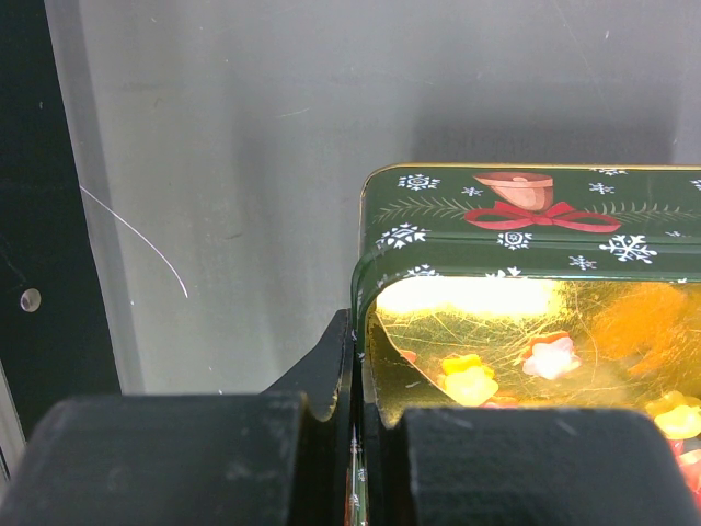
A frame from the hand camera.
Please compute the straight-line distance between the point at (88, 283) and the point at (188, 71). Give it in centimetres.

9.7 cm.

Distance of the point at (243, 241) from the lens (centimetres)?

20.1 cm.

How far is the point at (88, 283) beyond the point at (55, 466) as seen from the camera (centimetres)?

14.3 cm.

Depth estimate for the point at (207, 288), please. Give it in centimetres.

20.8 cm.

Roughly how far is the point at (243, 241) from the point at (55, 466) in the actual scene (centimetres)?

17.5 cm.

